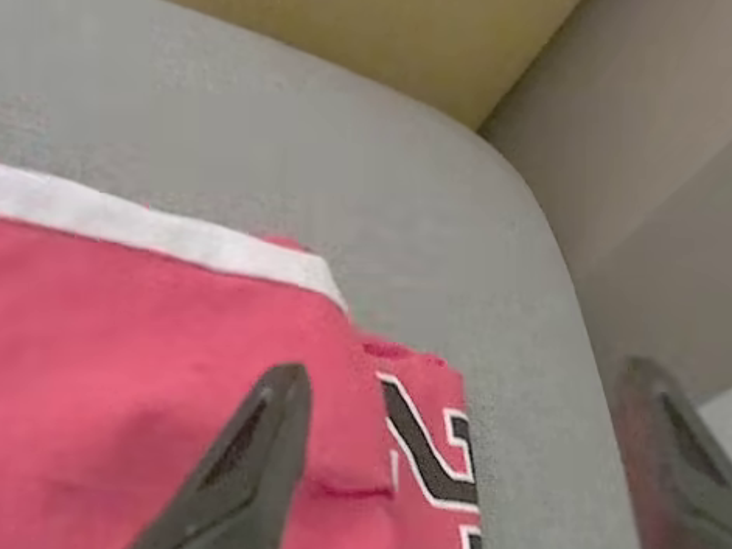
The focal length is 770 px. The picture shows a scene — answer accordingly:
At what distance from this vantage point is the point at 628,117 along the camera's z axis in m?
0.457

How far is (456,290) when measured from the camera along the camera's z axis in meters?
0.409

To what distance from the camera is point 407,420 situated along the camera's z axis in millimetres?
313

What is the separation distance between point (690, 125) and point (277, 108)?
0.227 metres

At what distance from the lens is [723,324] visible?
53.6cm

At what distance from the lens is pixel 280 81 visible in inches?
17.08

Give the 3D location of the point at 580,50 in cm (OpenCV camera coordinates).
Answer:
(14.5, -15.0, 50.6)

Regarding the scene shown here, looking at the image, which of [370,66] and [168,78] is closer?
[168,78]

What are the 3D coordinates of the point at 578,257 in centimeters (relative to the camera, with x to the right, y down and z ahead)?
(13.5, -1.0, 47.6)

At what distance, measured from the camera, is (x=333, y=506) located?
265mm

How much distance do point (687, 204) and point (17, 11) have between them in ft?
1.165

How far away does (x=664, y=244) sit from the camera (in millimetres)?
452

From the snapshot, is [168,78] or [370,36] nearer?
[168,78]

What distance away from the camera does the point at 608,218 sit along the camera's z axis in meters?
0.458

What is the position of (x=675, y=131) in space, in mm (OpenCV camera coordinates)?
(176, -81, 423)

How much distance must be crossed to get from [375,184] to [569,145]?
154mm

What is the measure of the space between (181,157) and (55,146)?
54mm

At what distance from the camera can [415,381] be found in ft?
1.081

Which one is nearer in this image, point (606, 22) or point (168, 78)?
point (168, 78)

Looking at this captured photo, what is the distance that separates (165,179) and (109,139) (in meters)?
0.028

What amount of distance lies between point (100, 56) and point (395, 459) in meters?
0.230
